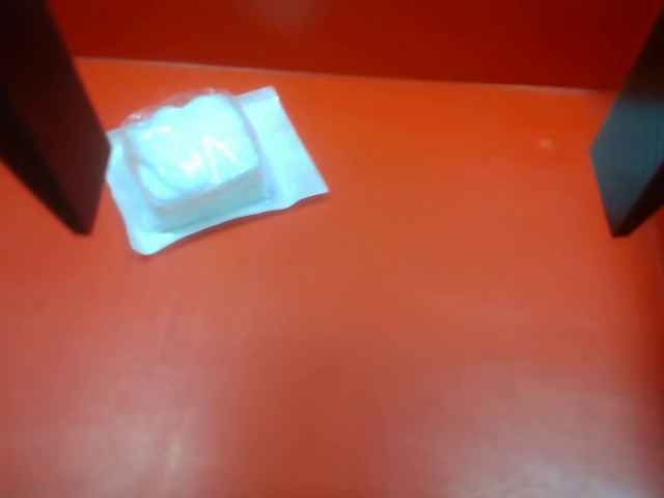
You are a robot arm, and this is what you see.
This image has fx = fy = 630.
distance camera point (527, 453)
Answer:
0.214m.
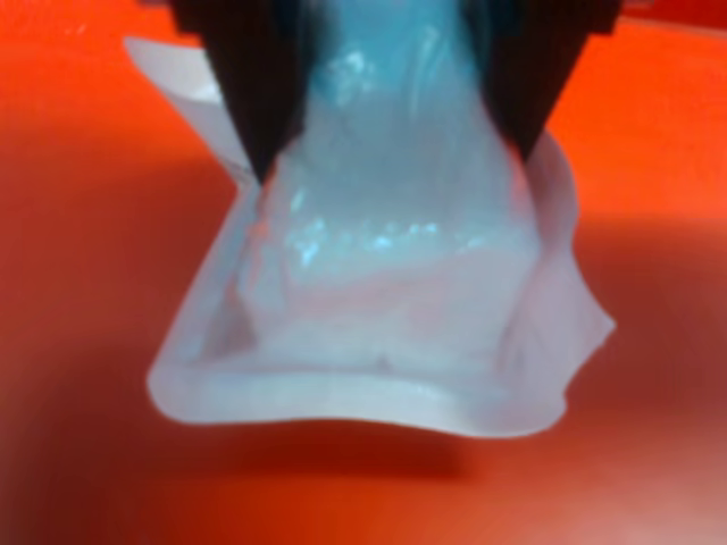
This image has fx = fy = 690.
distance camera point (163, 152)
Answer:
0.141m.
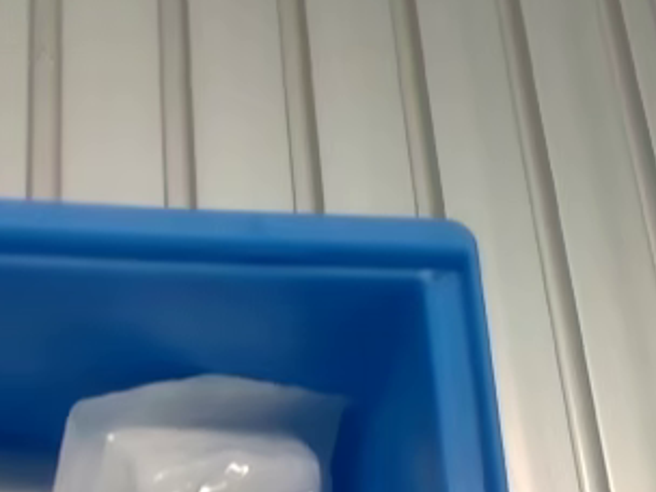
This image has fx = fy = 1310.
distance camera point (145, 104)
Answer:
0.419m.
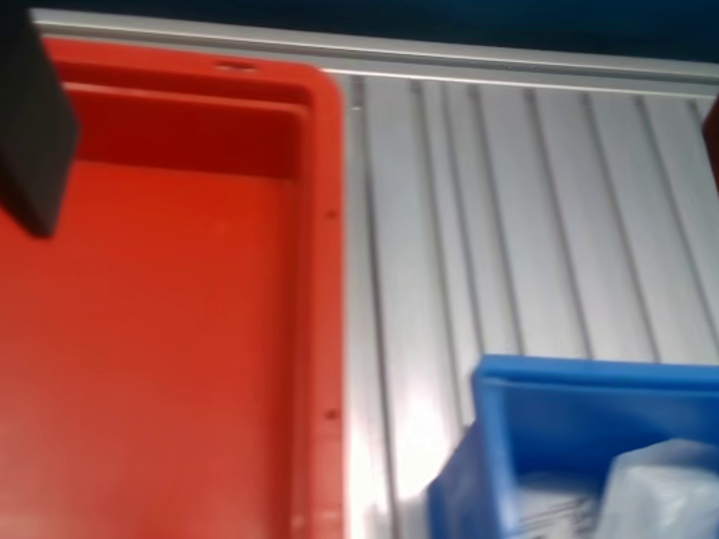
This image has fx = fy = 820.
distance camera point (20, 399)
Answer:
0.408m.
